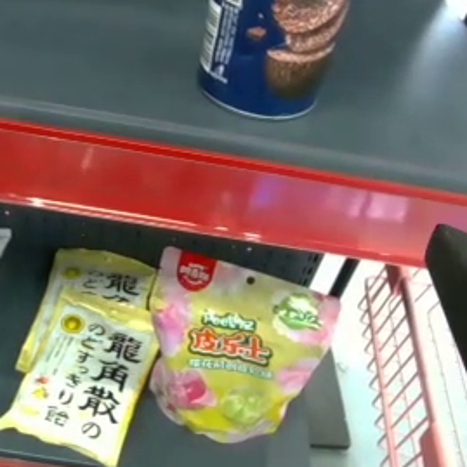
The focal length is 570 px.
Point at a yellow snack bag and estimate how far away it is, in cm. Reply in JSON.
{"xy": [94, 360], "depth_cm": 63.2}
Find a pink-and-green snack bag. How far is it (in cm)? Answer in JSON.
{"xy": [242, 342], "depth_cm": 53.6}
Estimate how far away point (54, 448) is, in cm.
58.3
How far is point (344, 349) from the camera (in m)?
1.25
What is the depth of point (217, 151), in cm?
27.6
